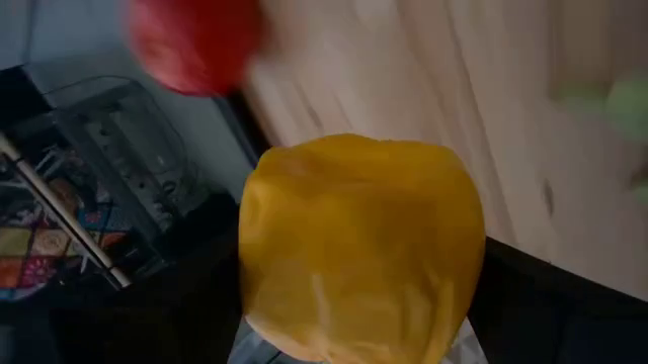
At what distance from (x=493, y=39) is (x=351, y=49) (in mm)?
76

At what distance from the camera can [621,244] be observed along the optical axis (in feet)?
0.51

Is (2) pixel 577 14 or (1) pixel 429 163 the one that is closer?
(1) pixel 429 163

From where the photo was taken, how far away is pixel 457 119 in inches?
6.83

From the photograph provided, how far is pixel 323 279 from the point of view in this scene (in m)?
0.08

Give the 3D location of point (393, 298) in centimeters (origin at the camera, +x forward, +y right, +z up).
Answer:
(7.7, 1.6, -2.7)

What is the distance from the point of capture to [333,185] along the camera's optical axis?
0.08m

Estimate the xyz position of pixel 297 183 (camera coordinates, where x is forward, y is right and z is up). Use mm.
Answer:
(83, -7, 0)

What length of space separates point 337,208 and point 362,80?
139 millimetres

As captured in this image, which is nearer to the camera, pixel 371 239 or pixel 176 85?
pixel 371 239

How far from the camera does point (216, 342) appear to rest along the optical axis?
75 millimetres

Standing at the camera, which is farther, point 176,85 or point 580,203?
point 176,85

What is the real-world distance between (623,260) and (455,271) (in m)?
0.14

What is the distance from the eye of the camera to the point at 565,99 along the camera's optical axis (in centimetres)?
14.0

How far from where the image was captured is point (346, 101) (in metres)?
0.21

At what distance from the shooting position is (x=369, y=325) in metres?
0.08

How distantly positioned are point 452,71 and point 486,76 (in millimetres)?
17
